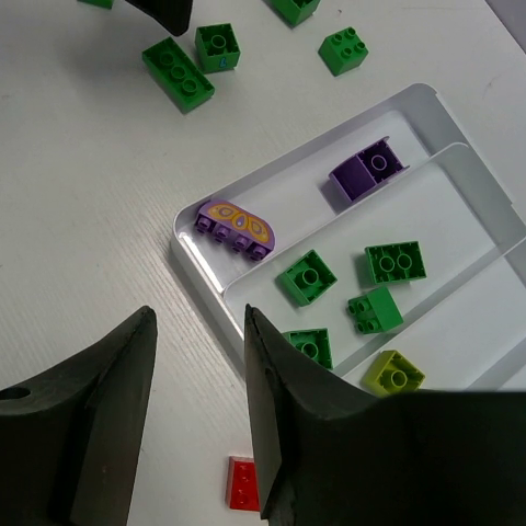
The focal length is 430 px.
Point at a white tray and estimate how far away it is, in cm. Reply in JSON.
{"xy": [486, 320], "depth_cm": 37.8}
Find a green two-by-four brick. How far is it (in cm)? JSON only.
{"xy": [169, 65], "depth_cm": 36.9}
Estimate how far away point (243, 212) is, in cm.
32.9
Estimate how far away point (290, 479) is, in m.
0.060
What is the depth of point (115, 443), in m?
0.092
